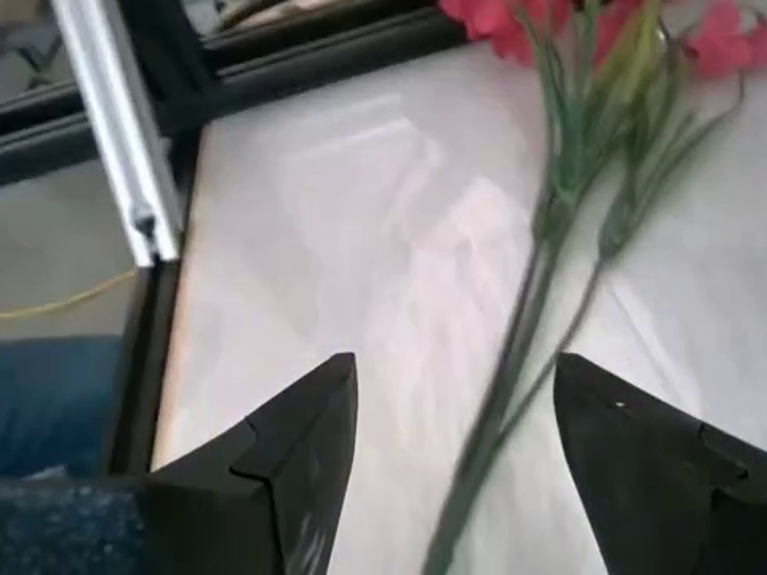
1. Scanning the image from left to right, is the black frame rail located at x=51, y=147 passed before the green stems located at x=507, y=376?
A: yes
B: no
A
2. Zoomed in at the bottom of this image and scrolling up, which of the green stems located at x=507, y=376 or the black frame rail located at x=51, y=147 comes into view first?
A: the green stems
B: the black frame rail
A
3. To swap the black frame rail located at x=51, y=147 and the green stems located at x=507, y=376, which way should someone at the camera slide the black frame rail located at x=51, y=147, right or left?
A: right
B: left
A
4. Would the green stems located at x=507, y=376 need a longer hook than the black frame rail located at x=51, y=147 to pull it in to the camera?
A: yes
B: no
B
